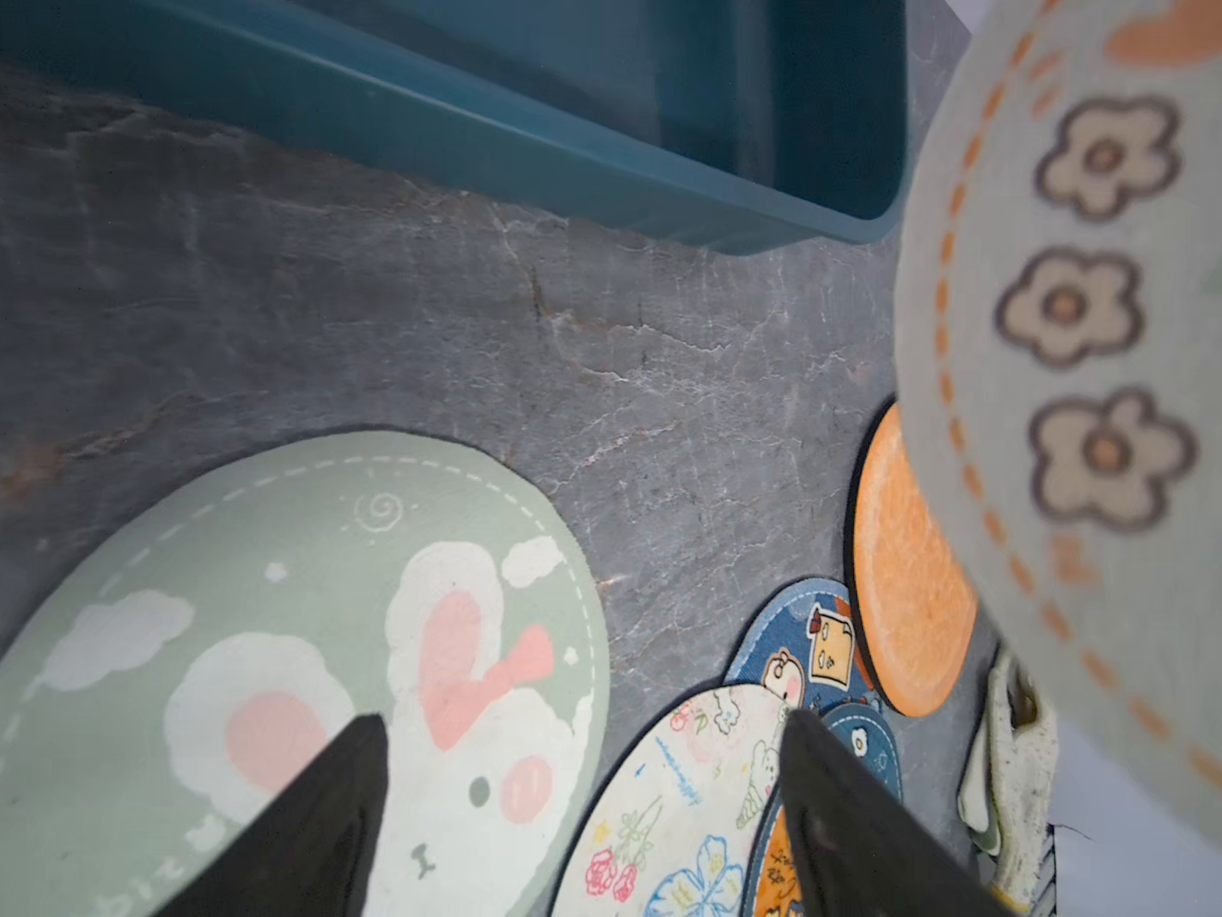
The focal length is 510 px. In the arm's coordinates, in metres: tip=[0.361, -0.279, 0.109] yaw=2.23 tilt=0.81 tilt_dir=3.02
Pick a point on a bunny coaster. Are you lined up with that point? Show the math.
Bunny coaster: pixel (275, 675)
Spot straight below the gripper: (408, 636)
Gap right in the picture ≈ -0.038 m
Gap up in the picture ≈ -0.005 m
Picture right, in the arm's axes = (cos(yaw), sin(yaw)) = (cos(2.23), sin(2.23)) = (-0.612, 0.790)
Picture up, in the arm's axes = (-sin(yaw), cos(yaw)) = (-0.790, -0.612)
Move = gap right · picture right + gap up · picture up = -0.038 · (-0.612, 0.790) + (-0.005) · (-0.790, -0.612) = (0.027, -0.027) m
New position = tip + move = (0.361, -0.279) + (0.027, -0.027) = (0.388, -0.306) m
Distance to move = √(0.027² + (-0.027)²) = 0.038 m
Lined up (within 0.02 m)? 0.038 ≥ 0.02, so no
